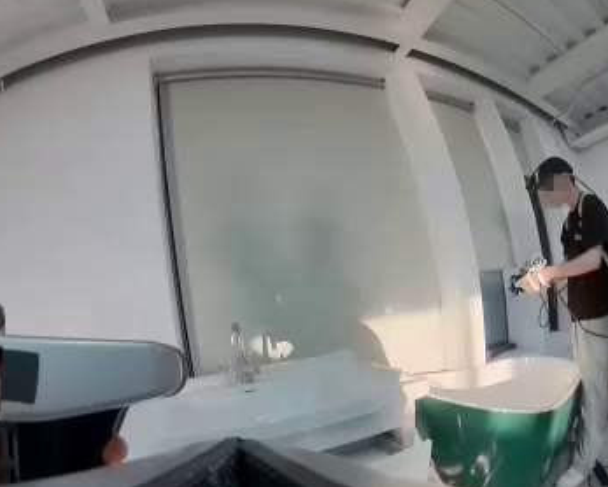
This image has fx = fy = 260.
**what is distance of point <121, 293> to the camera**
0.843 metres

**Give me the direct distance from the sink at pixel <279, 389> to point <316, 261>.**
0.660 metres

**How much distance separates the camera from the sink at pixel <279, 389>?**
0.821 metres

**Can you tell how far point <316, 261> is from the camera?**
1.314 metres

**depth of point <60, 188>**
0.859 metres

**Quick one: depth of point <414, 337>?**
1.403 metres

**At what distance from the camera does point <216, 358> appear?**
1.035 metres

